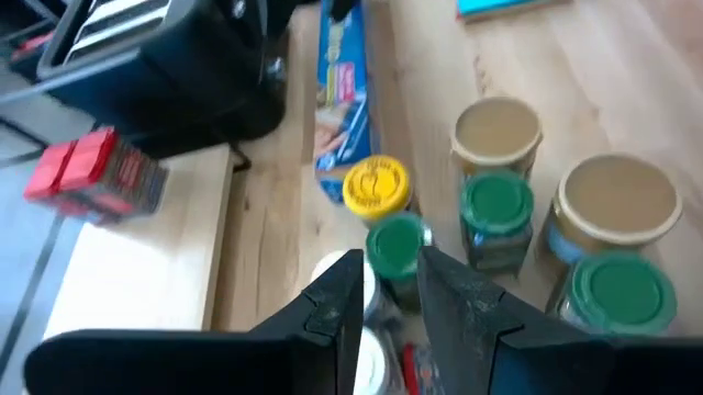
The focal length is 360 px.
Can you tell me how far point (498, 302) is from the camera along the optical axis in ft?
0.23

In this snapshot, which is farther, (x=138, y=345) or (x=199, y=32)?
(x=199, y=32)

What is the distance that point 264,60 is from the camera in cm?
43.9

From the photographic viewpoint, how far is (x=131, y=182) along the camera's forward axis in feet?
1.23

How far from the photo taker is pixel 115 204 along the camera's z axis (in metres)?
0.38

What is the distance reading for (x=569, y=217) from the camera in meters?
0.21

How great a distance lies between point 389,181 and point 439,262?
0.540 feet

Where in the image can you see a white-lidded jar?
(368, 288)

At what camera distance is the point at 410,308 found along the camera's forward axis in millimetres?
284

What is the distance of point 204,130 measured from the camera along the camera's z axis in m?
0.44

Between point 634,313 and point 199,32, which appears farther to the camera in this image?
point 199,32

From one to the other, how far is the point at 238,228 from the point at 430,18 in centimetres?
37.4

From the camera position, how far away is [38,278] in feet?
5.80

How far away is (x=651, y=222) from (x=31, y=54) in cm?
299.4

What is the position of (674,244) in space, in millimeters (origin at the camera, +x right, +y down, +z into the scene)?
(253, 35, 277)

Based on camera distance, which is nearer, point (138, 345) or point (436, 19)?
point (138, 345)

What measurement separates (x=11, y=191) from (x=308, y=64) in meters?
2.69

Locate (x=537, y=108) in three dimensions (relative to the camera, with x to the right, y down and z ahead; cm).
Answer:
(19.1, -9.6, 36.8)
